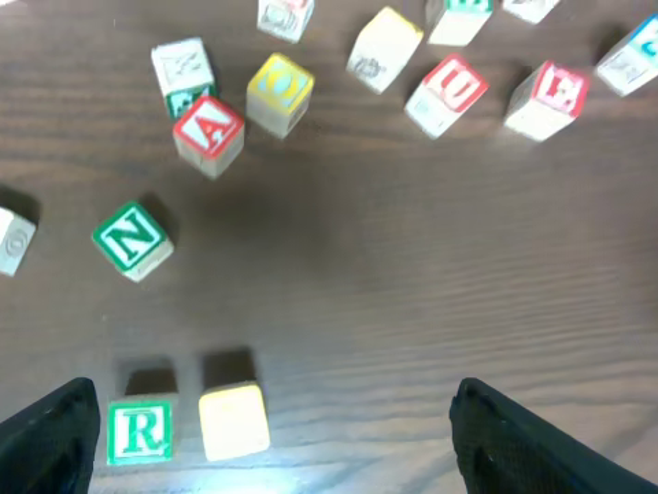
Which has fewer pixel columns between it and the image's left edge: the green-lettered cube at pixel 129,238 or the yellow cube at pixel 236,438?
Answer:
the green-lettered cube
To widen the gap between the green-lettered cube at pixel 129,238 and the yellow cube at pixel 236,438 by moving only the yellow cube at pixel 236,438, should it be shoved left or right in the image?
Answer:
right
